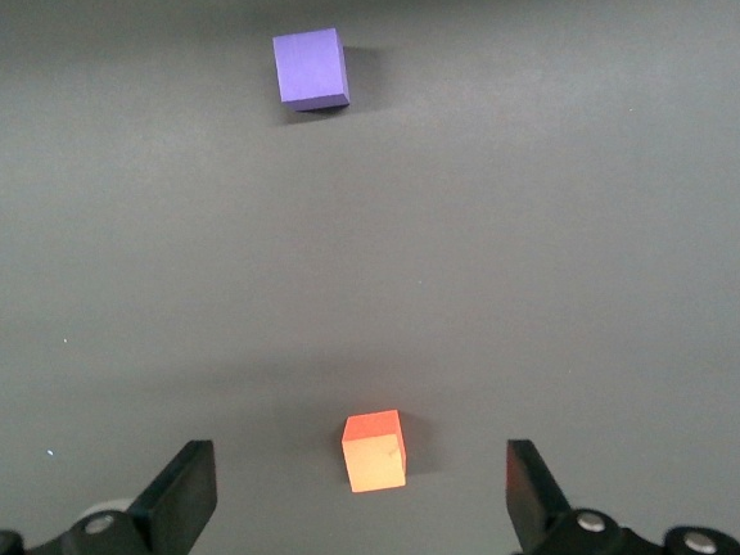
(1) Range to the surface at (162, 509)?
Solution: 12.0 centimeters.
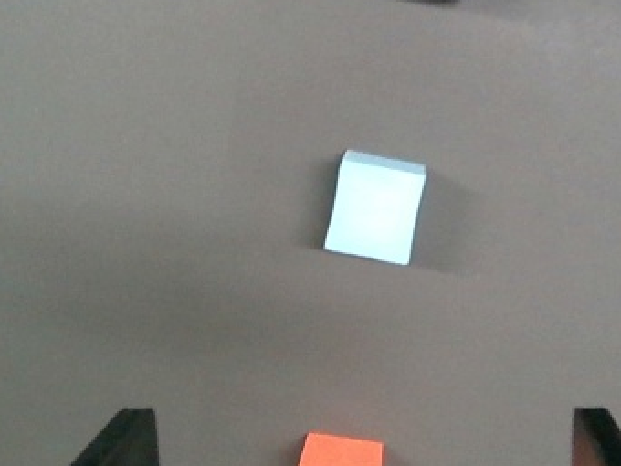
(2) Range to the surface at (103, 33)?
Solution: 53.4 centimeters.
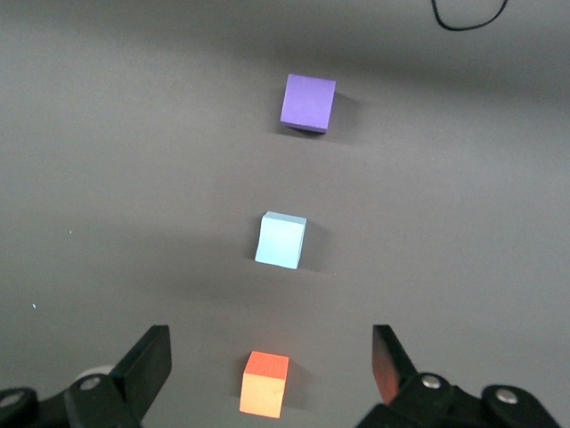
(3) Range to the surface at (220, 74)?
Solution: 50.1 centimeters.
